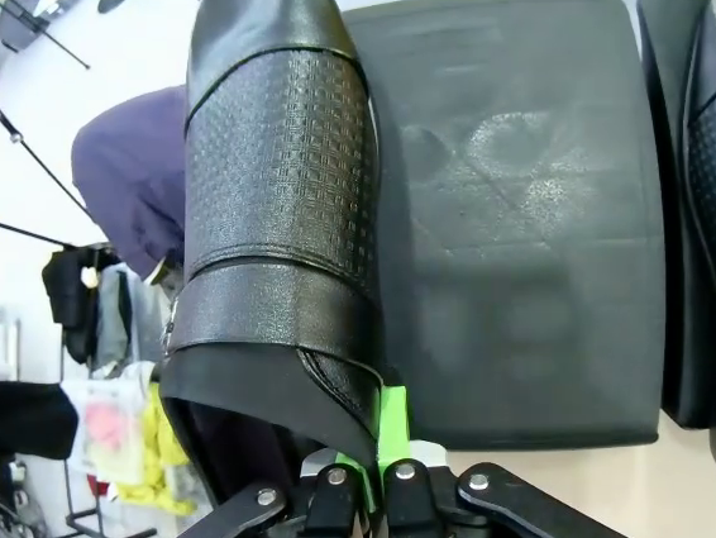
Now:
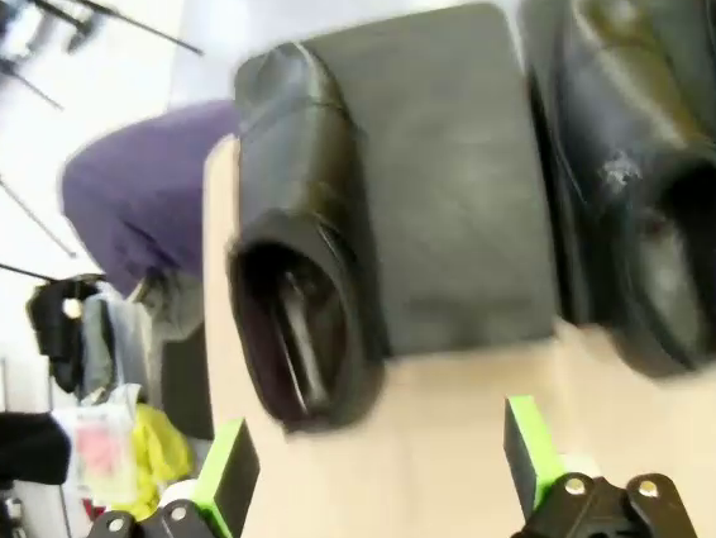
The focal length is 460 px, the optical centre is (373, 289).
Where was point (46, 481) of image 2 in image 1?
[49, 455]
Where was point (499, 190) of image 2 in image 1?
[607, 237]
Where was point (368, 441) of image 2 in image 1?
hidden
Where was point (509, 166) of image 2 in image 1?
[623, 207]
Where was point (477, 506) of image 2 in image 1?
out of view
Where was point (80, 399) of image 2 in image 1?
[92, 371]
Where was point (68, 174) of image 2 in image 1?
[79, 142]
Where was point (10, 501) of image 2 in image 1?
[14, 464]
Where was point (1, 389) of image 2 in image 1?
[14, 353]
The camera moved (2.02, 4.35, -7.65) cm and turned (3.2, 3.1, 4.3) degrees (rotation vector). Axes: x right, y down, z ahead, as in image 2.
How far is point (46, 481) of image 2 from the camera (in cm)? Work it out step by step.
Match in image 1: (49, 455)
Lens distortion: too large to triangulate
Depth ~ 109.3 cm
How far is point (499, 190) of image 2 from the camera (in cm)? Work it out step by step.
Match in image 1: (607, 237)
Lens distortion: too large to triangulate
Depth ~ 29.3 cm
